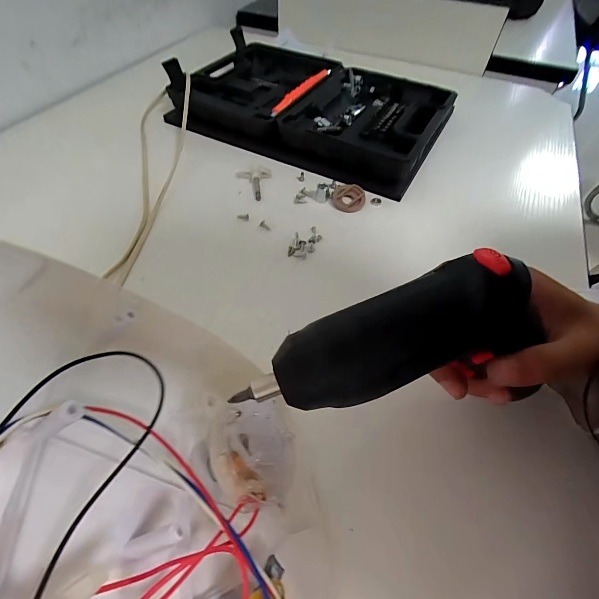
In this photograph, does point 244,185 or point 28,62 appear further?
point 28,62

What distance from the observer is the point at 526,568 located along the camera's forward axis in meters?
0.183

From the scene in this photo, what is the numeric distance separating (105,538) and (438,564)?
17.4cm

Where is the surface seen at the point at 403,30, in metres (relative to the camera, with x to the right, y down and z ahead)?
(0.188, -0.486, 0.601)

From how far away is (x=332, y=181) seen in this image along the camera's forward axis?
1.255 feet

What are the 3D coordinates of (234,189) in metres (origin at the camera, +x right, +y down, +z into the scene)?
(-0.074, -0.124, 0.375)

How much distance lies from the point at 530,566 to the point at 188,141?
1.691ft

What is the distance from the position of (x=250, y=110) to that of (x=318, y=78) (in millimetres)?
116

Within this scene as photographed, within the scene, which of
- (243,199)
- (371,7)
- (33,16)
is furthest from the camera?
(371,7)

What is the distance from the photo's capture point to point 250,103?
451 mm

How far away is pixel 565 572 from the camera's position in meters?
0.180

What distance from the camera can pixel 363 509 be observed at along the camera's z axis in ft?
0.652

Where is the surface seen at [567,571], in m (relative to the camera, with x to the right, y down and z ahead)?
(0.145, 0.147, 0.180)

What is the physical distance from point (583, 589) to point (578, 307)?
149 millimetres

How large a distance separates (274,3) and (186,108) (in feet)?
1.561

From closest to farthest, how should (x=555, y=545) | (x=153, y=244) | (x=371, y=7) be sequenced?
1. (x=555, y=545)
2. (x=153, y=244)
3. (x=371, y=7)

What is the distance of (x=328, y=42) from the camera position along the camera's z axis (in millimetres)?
623

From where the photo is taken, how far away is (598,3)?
147.9cm

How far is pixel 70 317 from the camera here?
0.485ft

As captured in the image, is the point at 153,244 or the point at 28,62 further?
the point at 28,62

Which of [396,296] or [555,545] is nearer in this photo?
[396,296]

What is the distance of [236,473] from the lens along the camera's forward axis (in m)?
0.149

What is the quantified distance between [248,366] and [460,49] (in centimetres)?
63.8
